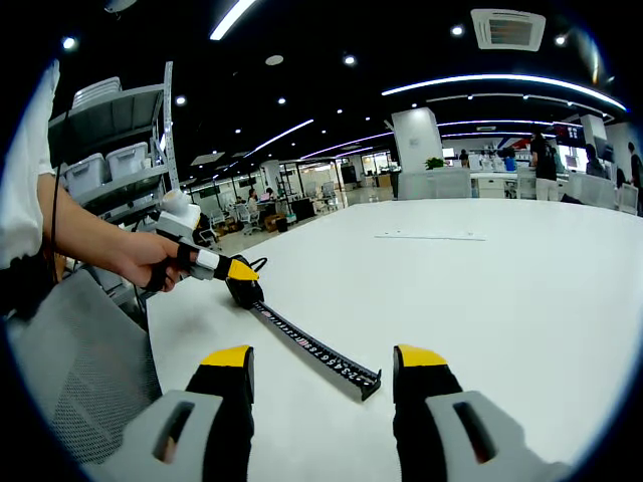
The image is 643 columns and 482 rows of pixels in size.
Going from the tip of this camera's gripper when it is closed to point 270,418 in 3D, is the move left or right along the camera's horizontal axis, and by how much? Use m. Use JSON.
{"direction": "left", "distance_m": 0.051}

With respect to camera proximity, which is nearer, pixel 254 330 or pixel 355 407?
pixel 355 407

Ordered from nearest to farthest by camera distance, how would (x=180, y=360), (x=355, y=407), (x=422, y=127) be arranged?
(x=355, y=407) < (x=180, y=360) < (x=422, y=127)

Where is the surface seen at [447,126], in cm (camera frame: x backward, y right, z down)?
(-481.8, 369.4, -369.0)

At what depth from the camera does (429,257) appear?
0.379 metres

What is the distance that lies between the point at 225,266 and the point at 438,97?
5.672m

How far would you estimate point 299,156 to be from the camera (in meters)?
5.389

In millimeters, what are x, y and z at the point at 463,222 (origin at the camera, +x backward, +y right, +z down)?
(-525, 408, -77)

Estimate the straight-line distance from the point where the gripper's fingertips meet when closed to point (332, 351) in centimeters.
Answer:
8.5

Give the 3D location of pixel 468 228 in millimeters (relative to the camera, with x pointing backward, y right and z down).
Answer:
(-473, 385, -55)

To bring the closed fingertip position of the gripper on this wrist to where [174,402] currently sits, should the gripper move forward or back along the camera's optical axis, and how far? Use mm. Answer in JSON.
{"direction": "back", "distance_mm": 79}

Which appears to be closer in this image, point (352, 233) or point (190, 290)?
point (190, 290)

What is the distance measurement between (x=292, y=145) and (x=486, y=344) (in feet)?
19.814

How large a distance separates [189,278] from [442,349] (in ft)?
2.212

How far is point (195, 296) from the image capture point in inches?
16.85

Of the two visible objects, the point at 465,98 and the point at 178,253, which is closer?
the point at 178,253

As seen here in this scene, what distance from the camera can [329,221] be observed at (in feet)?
3.028

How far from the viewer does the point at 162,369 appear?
200 millimetres

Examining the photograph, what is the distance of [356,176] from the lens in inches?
210.57

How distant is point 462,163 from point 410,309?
539.4 centimetres

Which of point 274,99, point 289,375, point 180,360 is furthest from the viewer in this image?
point 274,99

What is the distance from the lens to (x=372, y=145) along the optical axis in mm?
5160

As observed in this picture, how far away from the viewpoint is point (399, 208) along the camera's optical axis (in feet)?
2.945

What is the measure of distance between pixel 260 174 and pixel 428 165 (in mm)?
4266

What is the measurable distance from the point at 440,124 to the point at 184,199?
22.351 feet

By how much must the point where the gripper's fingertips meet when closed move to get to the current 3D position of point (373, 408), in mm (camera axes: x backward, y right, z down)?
(-11, 36, 70)

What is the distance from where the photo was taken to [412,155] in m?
4.573
